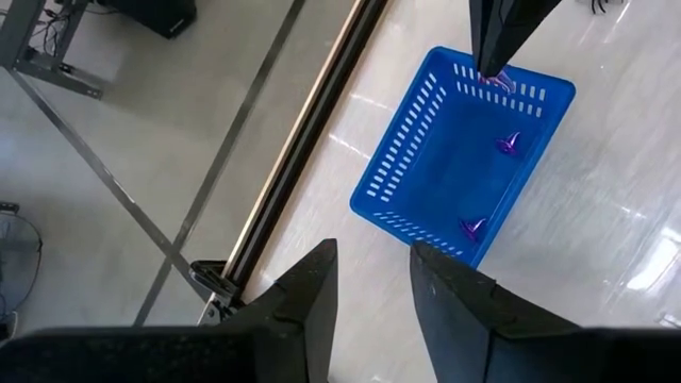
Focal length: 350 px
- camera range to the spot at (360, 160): 0.37 m
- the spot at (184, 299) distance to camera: 1.64 m
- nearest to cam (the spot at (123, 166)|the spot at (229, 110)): the spot at (229, 110)
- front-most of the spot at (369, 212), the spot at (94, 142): the spot at (369, 212)
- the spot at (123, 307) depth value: 1.86 m
